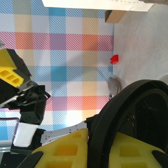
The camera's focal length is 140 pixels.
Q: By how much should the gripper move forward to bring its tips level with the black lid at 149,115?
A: 2.1 in
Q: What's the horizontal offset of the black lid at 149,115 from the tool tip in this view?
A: right: 2.3 in
